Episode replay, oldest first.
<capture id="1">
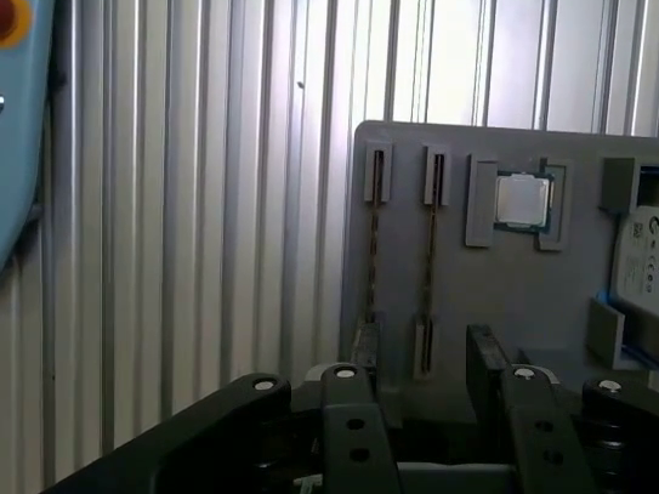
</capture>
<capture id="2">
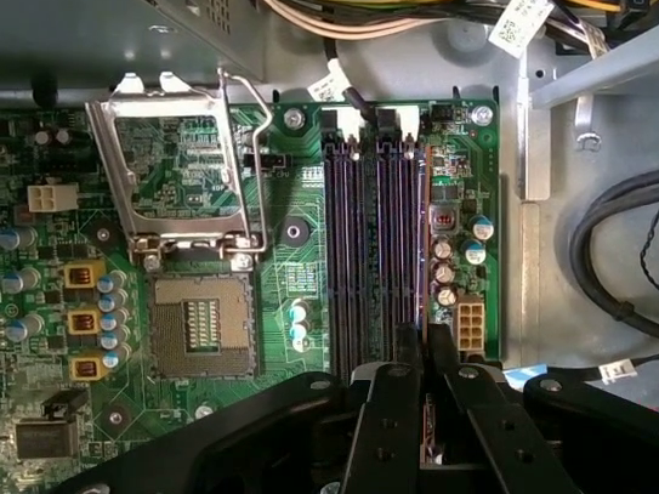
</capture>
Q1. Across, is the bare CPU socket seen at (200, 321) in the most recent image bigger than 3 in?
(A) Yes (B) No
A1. B

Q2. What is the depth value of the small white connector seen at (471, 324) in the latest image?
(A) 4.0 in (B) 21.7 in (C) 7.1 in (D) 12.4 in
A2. C

